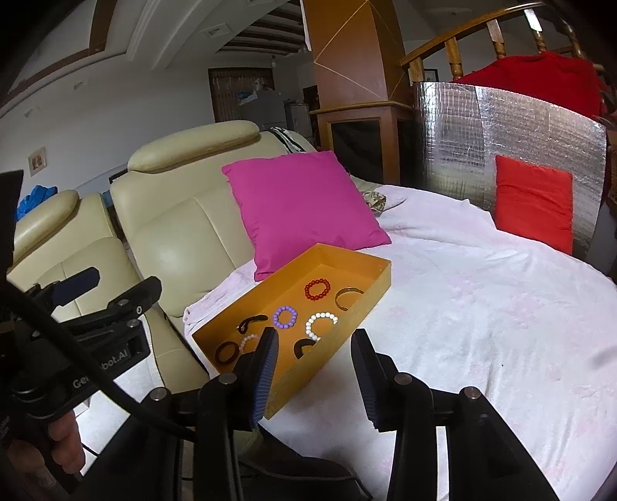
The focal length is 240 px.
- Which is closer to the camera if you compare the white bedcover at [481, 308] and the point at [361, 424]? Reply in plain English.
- The point at [361, 424], by the look of it.
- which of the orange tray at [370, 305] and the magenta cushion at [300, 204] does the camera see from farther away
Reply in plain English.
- Probably the magenta cushion.
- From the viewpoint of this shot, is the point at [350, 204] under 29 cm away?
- No
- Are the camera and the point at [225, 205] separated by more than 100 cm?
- No
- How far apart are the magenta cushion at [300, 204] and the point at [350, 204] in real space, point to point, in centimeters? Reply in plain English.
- It comes to 14.8 cm.
